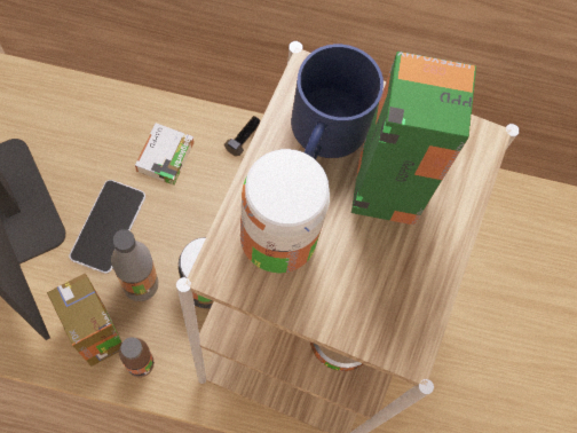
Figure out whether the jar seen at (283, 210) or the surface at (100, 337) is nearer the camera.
The jar seen at (283, 210), by the look of it.
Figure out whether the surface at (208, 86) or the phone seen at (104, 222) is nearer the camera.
The phone seen at (104, 222), by the look of it.
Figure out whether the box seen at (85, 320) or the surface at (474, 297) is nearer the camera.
The box seen at (85, 320), by the look of it.
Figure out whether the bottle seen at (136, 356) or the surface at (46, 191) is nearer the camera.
The bottle seen at (136, 356), by the look of it.
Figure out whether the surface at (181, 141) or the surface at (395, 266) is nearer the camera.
The surface at (395, 266), by the look of it.
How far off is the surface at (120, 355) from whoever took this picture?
1.22 meters or so.
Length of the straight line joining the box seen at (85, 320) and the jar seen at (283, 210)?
About 0.58 meters.
